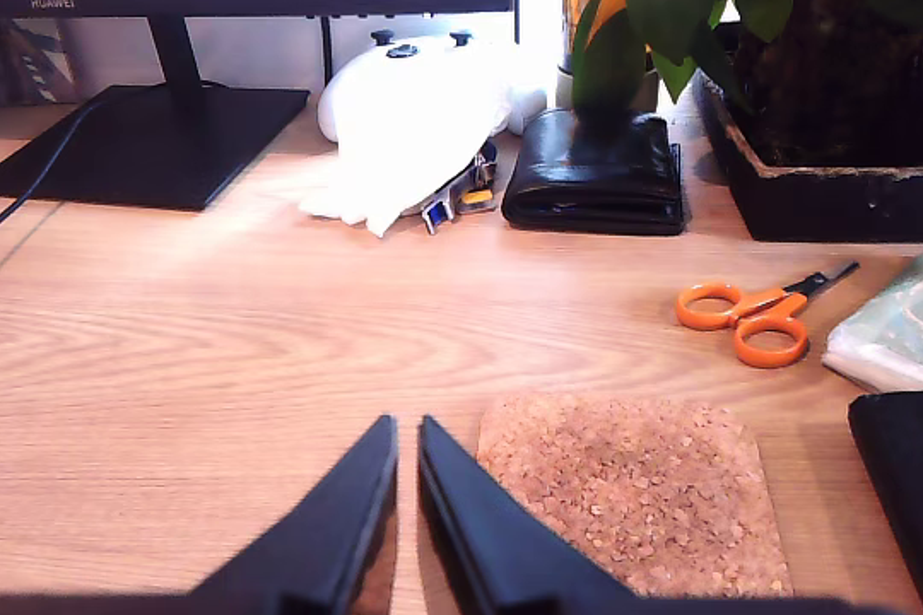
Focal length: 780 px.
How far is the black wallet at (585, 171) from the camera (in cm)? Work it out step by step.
Actual size ≈ 8.8 cm
Edges: (515, 168), (679, 176)
Size in the image = sqrt((679 - 515)^2 + (176 - 168)^2) = 164 px
Distance from the camera = focal length * actual size / size in the image = 780 * 8.8 / 164 = 41.9 cm
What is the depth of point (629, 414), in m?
0.303
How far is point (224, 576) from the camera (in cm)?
8.1
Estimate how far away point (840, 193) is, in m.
0.372
